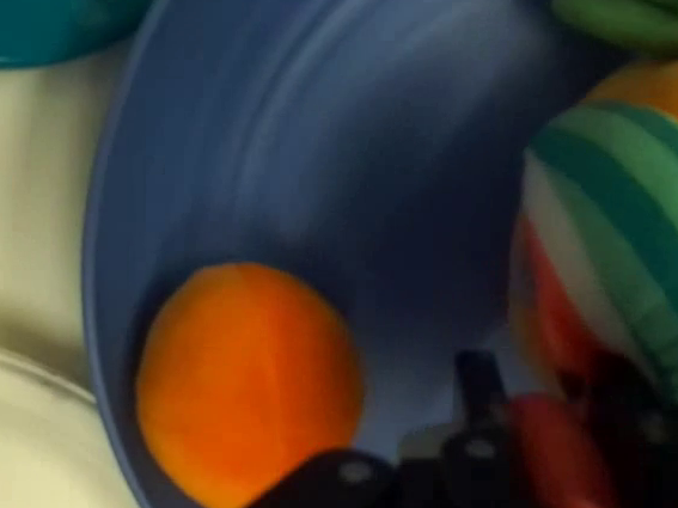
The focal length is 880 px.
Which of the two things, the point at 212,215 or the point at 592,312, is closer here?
the point at 592,312

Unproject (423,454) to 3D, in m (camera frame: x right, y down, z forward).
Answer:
(0.013, 0.032, 0.136)

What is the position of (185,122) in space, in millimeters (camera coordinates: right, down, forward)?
(-34, -29, 200)

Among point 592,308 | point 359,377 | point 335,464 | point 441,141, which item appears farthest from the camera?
point 441,141

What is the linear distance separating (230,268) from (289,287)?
1.4 cm

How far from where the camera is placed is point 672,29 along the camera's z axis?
193 millimetres

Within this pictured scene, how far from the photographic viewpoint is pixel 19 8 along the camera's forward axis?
193 mm

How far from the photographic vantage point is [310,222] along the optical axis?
22.7 centimetres

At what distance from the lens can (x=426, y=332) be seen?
0.245m

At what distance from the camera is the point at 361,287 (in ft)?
0.774

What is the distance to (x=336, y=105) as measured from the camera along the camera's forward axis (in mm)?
220

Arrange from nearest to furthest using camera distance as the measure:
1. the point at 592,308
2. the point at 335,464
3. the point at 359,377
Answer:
1. the point at 335,464
2. the point at 592,308
3. the point at 359,377

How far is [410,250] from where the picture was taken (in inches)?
9.30

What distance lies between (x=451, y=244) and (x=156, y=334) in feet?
0.279

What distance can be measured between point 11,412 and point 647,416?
0.513ft

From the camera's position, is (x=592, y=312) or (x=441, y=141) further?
(x=441, y=141)

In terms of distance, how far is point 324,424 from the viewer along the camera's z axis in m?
0.195

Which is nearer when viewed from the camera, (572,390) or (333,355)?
(572,390)

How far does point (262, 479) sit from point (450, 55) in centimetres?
11.4

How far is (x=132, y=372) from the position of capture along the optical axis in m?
0.200

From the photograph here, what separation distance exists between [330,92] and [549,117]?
0.198ft

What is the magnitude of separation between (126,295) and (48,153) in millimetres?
41

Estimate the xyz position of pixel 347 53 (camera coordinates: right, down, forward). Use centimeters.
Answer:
(0.2, -4.9, 21.6)
